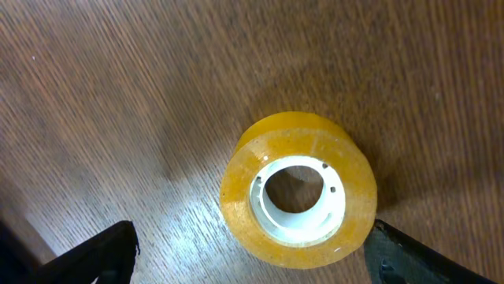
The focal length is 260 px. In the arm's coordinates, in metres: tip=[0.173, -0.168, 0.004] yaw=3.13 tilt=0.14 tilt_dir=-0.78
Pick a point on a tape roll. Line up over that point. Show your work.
Tape roll: pixel (303, 240)
Spot straight below the gripper: (250, 233)
Error right in the image ≈ 0.020 m
Error up in the image ≈ -0.001 m
Image right, in the arm's axes = (cos(yaw), sin(yaw)) = (cos(3.13), sin(3.13)) = (-1.000, 0.012)
Image up, in the arm's axes = (-sin(yaw), cos(yaw)) = (-0.012, -1.000)
Move = error right · image right + error up · image up = 0.020 · (-1.000, 0.012) + (-0.001) · (-0.012, -1.000) = (-0.020, 0.001) m
Goal = tip + move = (0.173, -0.168) + (-0.020, 0.001) = (0.153, -0.167) m
Length of the move = √((-0.020)² + 0.001²) = 0.02002 m
Lined up to begin with (within 0.02 m)? 0.02002 ≥ 0.02, so no
